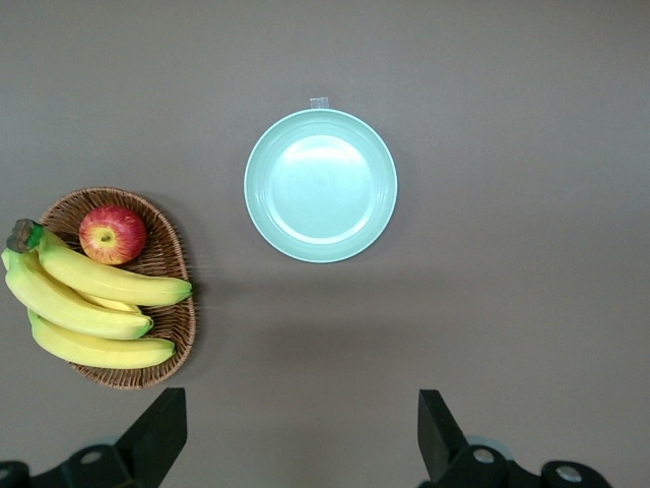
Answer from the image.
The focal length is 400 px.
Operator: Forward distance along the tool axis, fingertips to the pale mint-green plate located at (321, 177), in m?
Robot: Around 0.372 m.
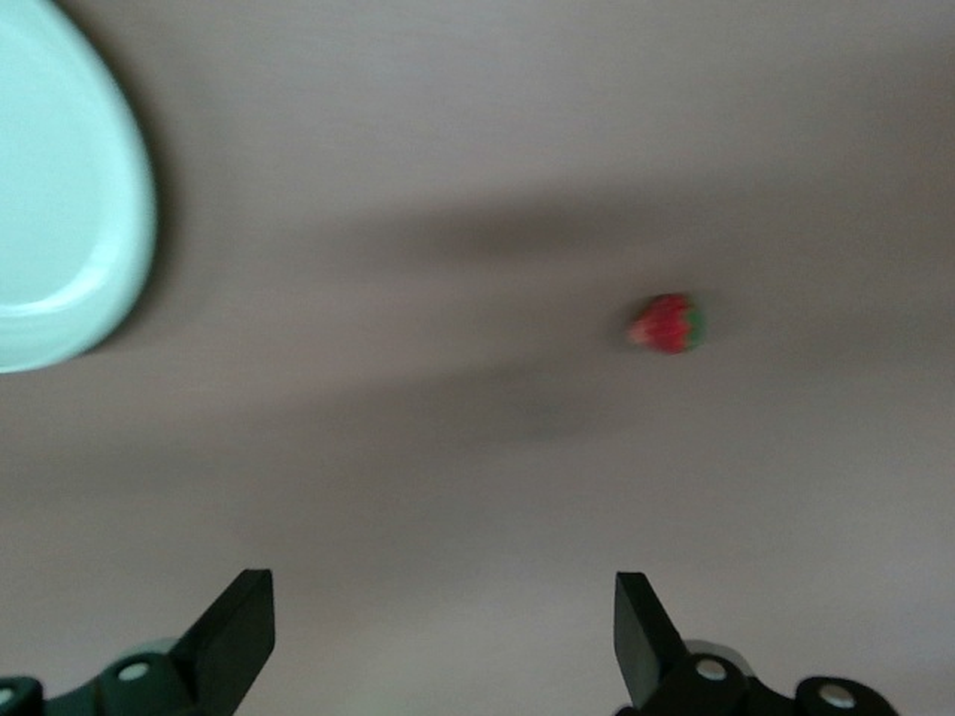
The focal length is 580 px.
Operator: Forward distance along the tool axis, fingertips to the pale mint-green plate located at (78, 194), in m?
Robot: Around 0.123 m.
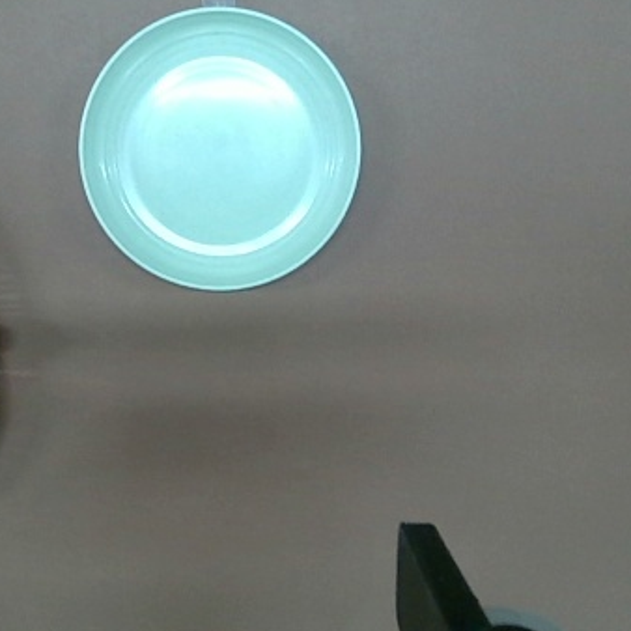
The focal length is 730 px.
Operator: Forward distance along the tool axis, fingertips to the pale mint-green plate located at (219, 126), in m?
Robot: Around 0.371 m.
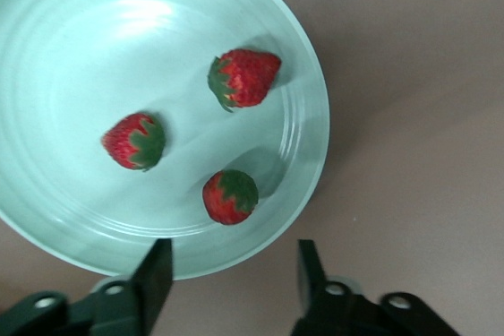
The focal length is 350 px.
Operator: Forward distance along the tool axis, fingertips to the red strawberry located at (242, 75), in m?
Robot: Around 0.006 m.
